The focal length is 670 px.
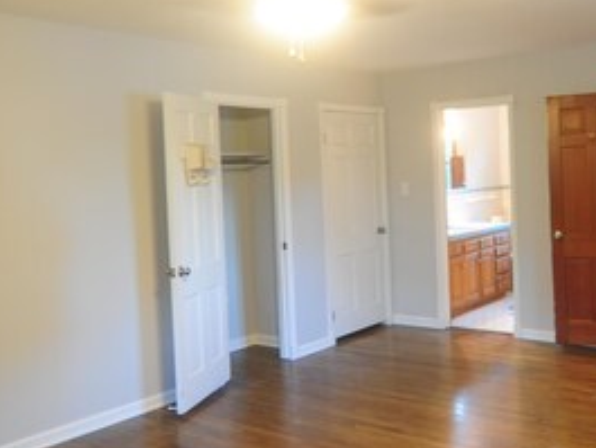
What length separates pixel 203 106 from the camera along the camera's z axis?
192 inches

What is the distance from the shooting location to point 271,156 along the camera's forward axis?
5750mm

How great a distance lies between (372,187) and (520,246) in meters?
1.56

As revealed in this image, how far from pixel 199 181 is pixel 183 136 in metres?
0.34

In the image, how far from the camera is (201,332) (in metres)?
4.83

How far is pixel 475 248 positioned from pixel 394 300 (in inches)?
44.3

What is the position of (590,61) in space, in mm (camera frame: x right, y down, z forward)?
(2382, -1317, 5048)

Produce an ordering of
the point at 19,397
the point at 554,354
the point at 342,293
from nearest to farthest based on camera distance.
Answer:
the point at 19,397 → the point at 554,354 → the point at 342,293

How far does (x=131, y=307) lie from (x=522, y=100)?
11.5ft

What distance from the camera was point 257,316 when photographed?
634 centimetres

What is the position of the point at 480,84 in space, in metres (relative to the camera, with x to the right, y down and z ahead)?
(1.65, -1.26, 5.76)

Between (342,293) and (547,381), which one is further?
(342,293)

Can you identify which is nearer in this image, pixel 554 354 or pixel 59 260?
pixel 59 260

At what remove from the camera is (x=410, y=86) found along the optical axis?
6.26 m

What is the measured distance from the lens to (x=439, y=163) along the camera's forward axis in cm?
611

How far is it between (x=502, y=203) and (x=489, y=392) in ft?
15.0

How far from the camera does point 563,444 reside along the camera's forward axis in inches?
139

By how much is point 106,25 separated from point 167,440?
8.30ft

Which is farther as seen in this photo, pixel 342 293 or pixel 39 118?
pixel 342 293

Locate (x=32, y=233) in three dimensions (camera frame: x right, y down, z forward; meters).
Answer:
(-1.49, 0.03, 4.19)

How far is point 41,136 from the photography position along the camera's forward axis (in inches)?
165

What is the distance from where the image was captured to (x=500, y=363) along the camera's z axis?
507 cm

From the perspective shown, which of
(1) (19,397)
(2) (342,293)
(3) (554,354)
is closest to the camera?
(1) (19,397)
